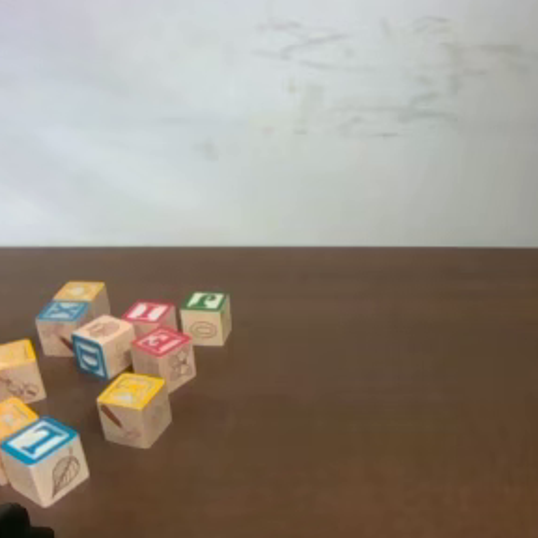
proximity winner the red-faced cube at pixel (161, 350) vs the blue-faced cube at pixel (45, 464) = blue-faced cube
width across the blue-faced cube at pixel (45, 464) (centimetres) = 4.1
